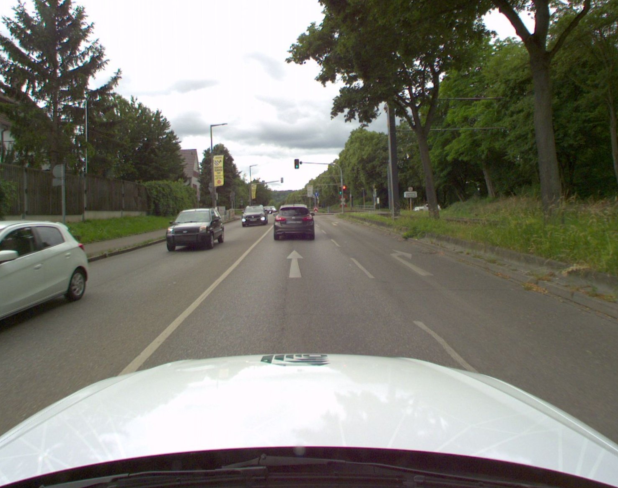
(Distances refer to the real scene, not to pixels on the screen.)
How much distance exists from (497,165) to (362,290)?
35.6 metres

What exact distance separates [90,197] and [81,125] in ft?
18.0

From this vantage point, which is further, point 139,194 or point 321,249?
point 139,194

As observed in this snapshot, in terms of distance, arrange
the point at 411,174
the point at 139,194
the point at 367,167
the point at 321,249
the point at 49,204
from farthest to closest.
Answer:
the point at 367,167, the point at 411,174, the point at 139,194, the point at 49,204, the point at 321,249

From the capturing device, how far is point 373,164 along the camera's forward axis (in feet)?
225

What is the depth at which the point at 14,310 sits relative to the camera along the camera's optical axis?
5567 millimetres

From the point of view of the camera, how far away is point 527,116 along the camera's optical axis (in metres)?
26.2

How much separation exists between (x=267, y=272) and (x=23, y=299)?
4.69 meters

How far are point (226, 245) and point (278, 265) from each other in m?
6.28

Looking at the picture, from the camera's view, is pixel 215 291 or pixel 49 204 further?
pixel 49 204

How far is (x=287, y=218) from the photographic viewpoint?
16853 millimetres

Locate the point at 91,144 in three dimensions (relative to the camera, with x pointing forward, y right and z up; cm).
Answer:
(2451, -1384, 622)

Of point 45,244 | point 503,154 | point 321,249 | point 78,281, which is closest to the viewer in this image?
point 45,244

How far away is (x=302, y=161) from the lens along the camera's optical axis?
1702 inches

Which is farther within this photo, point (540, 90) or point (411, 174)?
point (411, 174)

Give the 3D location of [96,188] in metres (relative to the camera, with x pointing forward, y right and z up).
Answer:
(23.12, -12.59, 3.22)

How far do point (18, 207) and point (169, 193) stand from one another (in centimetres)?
1784

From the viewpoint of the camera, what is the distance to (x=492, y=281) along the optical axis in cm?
794

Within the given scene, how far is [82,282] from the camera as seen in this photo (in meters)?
7.33

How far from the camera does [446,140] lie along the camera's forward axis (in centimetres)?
4393

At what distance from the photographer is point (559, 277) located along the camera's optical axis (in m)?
7.38

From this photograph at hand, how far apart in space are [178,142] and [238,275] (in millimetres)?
34301

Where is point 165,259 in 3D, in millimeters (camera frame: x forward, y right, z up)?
(12387, -4465, -451)
